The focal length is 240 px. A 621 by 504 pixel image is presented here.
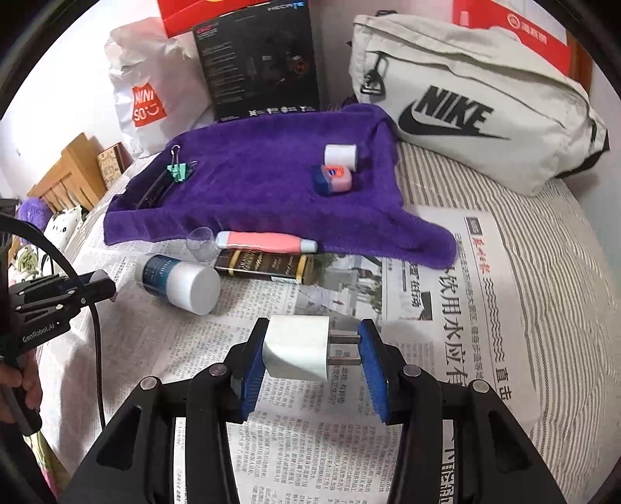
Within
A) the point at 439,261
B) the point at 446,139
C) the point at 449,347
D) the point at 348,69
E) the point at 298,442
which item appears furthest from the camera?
the point at 348,69

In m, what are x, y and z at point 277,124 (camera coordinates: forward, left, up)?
(0.299, 0.054, 0.200)

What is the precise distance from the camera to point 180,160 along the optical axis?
31.3 cm

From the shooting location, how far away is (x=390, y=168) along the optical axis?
192 millimetres

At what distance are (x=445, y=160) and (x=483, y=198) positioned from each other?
3.07 inches

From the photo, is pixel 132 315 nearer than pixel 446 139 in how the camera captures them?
Yes

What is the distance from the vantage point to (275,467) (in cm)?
10.0

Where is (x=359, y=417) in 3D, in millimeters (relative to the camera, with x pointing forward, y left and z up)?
(115, -25, -88)

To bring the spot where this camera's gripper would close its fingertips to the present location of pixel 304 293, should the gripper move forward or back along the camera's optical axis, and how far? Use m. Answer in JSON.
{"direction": "forward", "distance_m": 0.042}

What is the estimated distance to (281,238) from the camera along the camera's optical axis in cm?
18.5

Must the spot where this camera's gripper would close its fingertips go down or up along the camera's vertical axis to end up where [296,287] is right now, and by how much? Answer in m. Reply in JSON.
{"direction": "up", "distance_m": 0.019}

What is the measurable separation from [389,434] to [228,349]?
11.7 centimetres

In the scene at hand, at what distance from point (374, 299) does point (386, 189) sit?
0.086m

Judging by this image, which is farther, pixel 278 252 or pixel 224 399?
pixel 278 252

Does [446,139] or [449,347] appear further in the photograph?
[446,139]

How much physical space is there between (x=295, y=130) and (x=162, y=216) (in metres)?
0.212

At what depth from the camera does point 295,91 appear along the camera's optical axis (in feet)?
1.091

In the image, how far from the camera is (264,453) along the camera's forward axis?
105 mm

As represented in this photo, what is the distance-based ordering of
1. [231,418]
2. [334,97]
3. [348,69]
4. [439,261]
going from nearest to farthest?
[231,418] → [439,261] → [348,69] → [334,97]

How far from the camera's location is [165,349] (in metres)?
0.150

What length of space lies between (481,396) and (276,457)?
114 mm

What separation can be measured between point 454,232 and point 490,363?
0.375ft

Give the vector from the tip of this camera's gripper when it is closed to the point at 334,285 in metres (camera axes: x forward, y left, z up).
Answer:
(0.044, -0.013, 0.021)

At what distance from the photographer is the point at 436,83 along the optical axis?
0.194 m

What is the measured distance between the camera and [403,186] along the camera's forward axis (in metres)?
0.232

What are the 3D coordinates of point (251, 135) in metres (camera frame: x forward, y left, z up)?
(0.311, 0.096, 0.192)

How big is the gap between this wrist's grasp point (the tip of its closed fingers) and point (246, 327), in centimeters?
5.9
